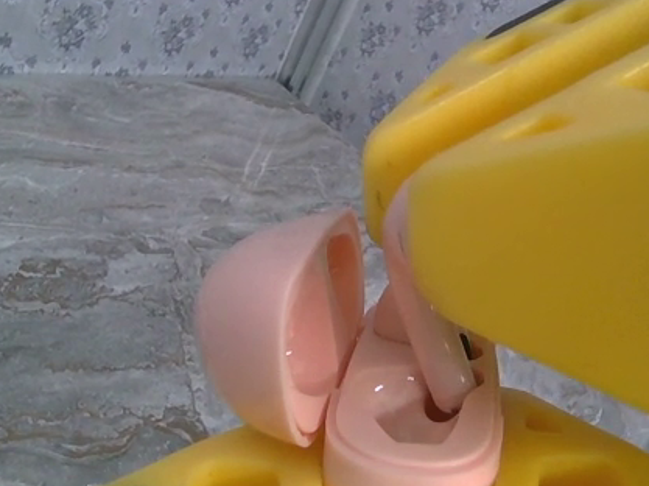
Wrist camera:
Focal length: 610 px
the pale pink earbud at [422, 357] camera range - 0.069 m
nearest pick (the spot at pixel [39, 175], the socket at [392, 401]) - the socket at [392, 401]
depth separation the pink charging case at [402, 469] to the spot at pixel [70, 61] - 0.529 m
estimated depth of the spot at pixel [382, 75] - 0.757 m
